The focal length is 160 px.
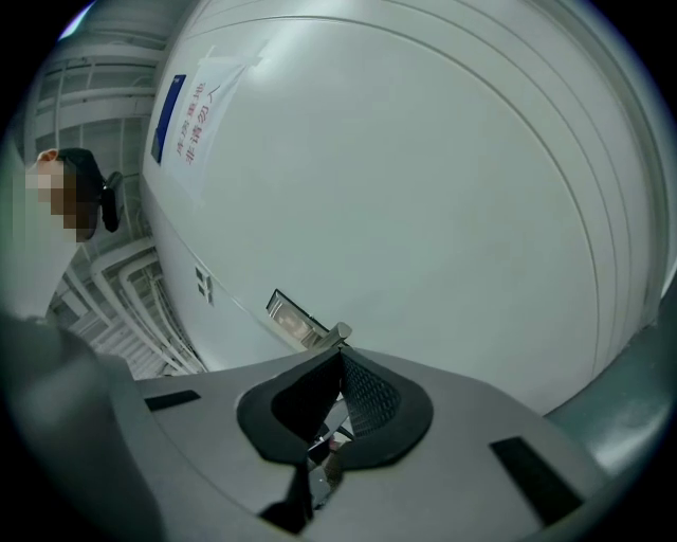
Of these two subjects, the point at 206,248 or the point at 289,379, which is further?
the point at 206,248

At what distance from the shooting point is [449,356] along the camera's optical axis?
0.223 metres

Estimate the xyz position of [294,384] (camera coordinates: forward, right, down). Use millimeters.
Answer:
(66, -23, 55)

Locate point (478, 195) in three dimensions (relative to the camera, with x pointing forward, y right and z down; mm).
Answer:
(136, 153, -85)

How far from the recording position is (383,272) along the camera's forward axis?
207 millimetres

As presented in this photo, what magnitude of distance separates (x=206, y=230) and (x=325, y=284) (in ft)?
0.987

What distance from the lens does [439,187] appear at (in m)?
0.149

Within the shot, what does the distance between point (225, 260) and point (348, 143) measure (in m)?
0.323

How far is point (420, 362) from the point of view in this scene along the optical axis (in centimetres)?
24.2

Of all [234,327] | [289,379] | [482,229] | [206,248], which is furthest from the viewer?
[234,327]

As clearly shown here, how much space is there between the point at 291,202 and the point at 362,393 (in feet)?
0.741

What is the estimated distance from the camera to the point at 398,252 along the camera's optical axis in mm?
191

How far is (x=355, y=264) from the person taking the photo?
0.704 ft

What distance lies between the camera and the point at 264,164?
7.73 inches

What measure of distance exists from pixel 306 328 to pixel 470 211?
305 mm

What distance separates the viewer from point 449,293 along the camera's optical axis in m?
0.189

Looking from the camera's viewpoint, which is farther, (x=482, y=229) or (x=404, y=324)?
(x=404, y=324)

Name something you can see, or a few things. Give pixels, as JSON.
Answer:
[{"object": "paper notice", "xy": [196, 111]}]
